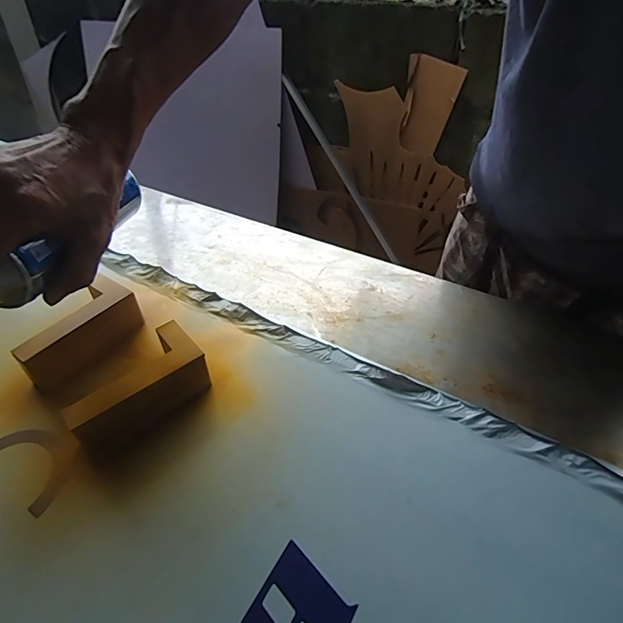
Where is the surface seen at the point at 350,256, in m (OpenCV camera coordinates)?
(0.054, -0.076, 0.553)

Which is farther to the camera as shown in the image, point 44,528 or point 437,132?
point 437,132

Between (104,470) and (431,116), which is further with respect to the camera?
(431,116)

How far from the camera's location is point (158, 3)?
0.303 meters

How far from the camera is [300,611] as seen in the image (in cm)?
23.9

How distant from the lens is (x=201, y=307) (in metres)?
0.438

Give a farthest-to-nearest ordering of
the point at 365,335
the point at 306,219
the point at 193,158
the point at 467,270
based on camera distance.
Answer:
the point at 306,219 → the point at 193,158 → the point at 467,270 → the point at 365,335

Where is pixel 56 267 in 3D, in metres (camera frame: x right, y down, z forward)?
(-0.184, -0.032, 0.289)

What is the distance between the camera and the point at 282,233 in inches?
23.47

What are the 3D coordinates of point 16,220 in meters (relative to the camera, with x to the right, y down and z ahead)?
(-0.184, -0.057, 0.250)

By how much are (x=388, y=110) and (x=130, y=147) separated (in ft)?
3.038

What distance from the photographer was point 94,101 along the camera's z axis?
0.301m

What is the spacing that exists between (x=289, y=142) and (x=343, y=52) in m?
0.278

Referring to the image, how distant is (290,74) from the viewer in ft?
3.739

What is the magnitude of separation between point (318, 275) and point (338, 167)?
2.579ft

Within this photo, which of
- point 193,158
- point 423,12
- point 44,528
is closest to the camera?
point 44,528

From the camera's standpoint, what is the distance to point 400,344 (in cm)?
43.3

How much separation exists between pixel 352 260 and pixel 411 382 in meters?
0.237

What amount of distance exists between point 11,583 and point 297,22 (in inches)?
49.42

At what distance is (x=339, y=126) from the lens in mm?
1184

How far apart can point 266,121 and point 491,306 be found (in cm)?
95.4

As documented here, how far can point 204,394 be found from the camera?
0.358 m
